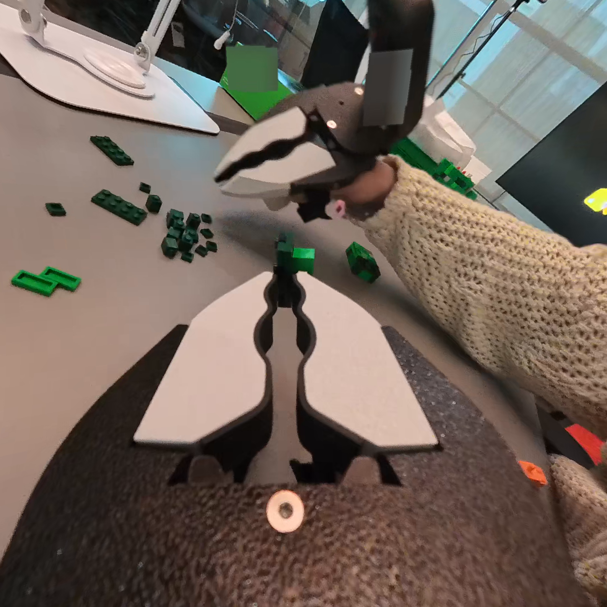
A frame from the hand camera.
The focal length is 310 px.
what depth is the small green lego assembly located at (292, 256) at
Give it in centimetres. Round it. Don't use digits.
Thirteen centimetres

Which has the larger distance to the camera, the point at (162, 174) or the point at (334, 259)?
The point at (334, 259)

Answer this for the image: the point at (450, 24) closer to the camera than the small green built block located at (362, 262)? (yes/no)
No

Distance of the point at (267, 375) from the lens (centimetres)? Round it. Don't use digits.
Eight centimetres

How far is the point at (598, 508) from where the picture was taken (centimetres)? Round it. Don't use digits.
Twenty-seven centimetres

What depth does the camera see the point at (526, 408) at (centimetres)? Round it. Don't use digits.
Forty-two centimetres

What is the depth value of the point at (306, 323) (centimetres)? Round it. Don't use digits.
Ten centimetres

